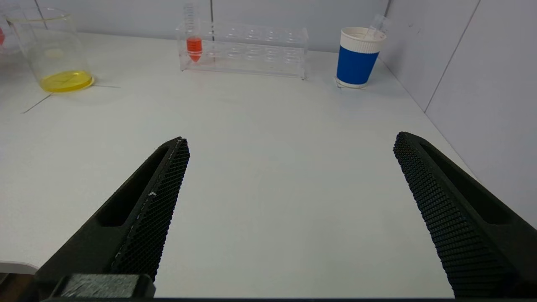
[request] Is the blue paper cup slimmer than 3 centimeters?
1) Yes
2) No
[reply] 2
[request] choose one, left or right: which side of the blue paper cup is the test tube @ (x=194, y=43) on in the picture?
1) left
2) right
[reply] 1
